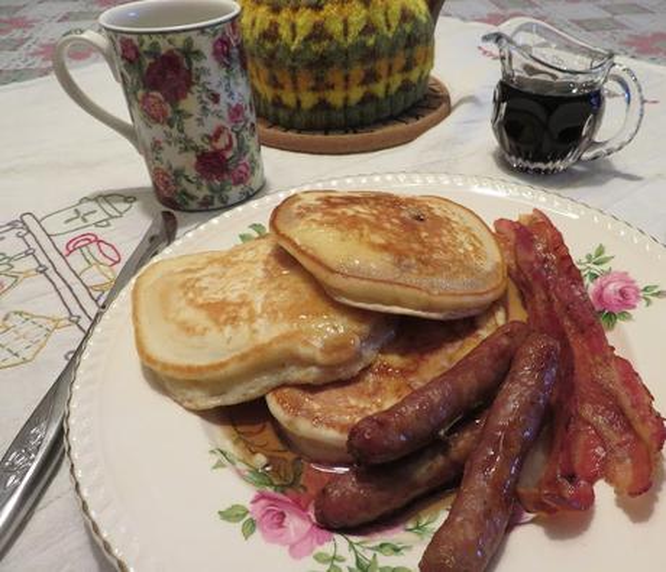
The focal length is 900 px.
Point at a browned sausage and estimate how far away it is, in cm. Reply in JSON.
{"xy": [437, 401], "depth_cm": 34.4}
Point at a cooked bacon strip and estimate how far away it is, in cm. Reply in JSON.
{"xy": [562, 401], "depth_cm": 37.0}
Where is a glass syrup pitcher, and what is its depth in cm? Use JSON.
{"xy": [556, 97], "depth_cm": 52.7}
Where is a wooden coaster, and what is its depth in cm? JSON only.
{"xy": [367, 133], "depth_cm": 59.8}
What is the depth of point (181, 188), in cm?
52.9
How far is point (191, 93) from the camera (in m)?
0.491
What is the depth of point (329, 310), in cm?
37.7
